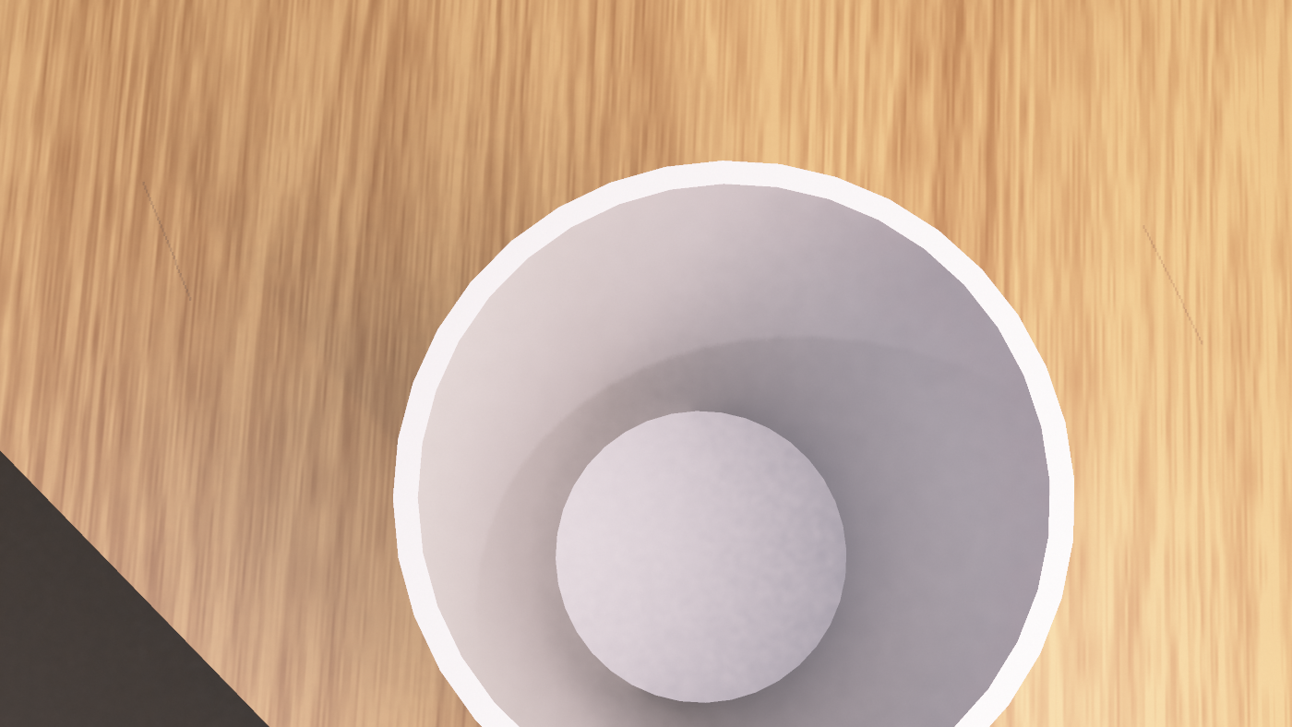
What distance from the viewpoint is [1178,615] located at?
33.2 cm

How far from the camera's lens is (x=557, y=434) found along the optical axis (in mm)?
299

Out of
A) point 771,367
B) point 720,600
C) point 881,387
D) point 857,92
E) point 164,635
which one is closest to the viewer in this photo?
point 164,635

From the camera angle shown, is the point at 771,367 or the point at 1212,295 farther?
the point at 1212,295

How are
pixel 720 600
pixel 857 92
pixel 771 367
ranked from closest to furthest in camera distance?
pixel 771 367, pixel 720 600, pixel 857 92

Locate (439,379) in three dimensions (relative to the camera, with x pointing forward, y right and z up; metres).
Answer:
(0.226, -0.025, -0.002)

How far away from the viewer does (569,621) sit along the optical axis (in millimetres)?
325

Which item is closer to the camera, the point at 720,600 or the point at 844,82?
the point at 720,600

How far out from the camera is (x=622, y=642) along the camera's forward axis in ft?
1.070

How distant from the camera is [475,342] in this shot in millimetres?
233

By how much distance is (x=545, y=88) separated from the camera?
1.143 ft

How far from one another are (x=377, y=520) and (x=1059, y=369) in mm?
128

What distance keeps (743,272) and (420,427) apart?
5.9cm

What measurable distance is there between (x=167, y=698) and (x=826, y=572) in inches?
7.11

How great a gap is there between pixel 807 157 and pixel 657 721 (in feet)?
0.376

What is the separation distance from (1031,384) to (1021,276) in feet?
0.394

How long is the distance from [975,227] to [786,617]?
0.081 m

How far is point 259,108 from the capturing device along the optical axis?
13.67 inches

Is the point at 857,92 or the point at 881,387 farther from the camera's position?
the point at 857,92

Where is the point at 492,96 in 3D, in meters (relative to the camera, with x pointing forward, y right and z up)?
(0.348, -0.029, 0.051)

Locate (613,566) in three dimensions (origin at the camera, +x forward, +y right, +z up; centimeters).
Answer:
(32.9, -0.6, -3.6)

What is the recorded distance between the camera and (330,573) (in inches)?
13.07

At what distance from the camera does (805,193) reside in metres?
0.230
